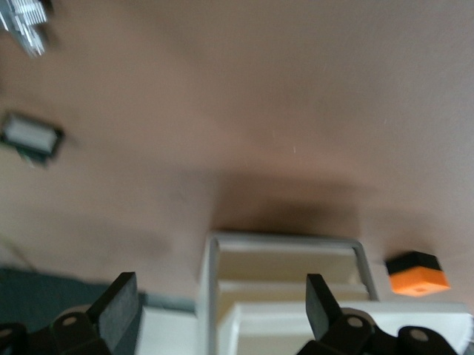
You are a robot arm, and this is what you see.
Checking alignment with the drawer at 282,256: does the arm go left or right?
Right
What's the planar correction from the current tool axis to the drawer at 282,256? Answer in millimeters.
88 millimeters right and 106 millimeters down
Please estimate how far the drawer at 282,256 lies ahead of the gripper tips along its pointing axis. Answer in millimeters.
349 millimeters
